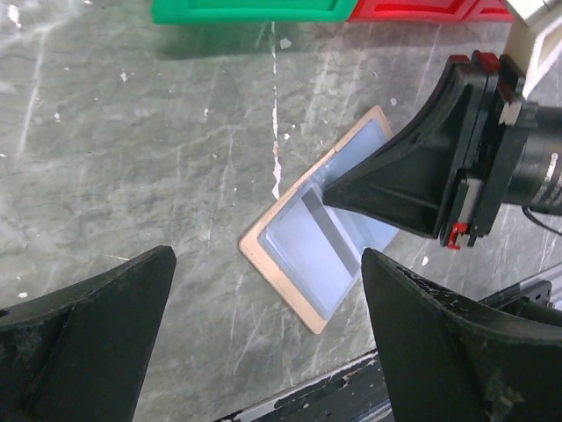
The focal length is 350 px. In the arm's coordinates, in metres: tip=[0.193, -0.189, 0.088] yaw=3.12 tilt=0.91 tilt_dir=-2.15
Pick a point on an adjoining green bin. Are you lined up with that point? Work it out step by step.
Adjoining green bin: pixel (327, 13)
Spot straight below the gripper: (210, 228)
Gap right in the image ≈ 0.060 m
Gap up in the image ≈ 0.128 m
Image right, in the arm's axes = (cos(yaw), sin(yaw)) = (cos(3.12), sin(3.12)) = (-1.000, 0.022)
Image up, in the arm's axes = (-sin(yaw), cos(yaw)) = (-0.022, -1.000)
Move = gap right * image right + gap up * image up = 0.060 * (-1.000, 0.022) + 0.128 * (-0.022, -1.000) = (-0.063, -0.127) m
Goal = tip + move = (0.193, -0.189) + (-0.063, -0.127) = (0.130, -0.316) m
Distance to move = sqrt((-0.063)^2 + (-0.127)^2) = 0.142 m
Lined up (within 0.02 m)? 0.142 >= 0.02, so no
